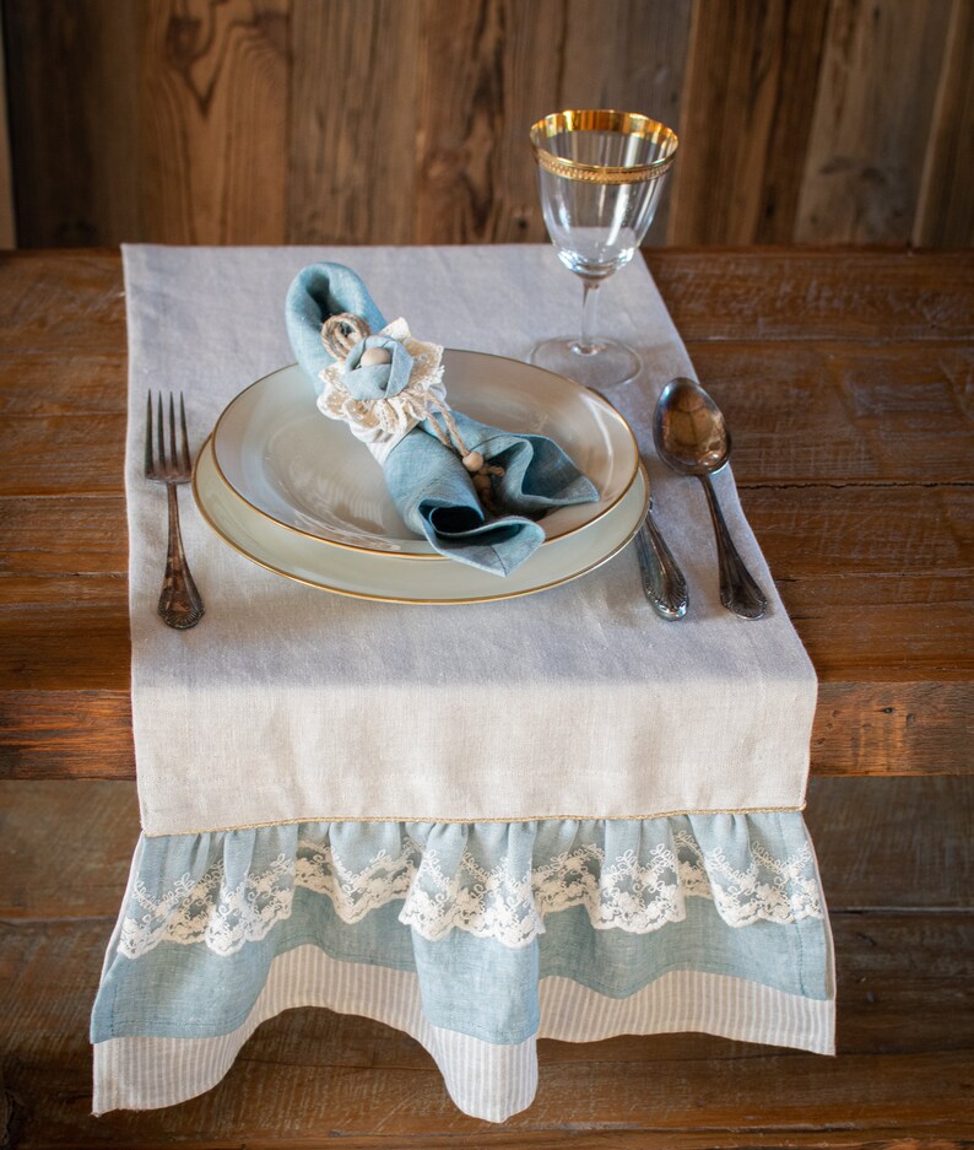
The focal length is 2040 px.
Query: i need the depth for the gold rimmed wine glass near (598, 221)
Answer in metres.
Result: 1.316 meters, roughly.
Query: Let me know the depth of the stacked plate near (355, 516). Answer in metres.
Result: It's about 1.180 meters away.
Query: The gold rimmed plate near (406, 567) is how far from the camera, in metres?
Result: Maybe 1.130 meters.
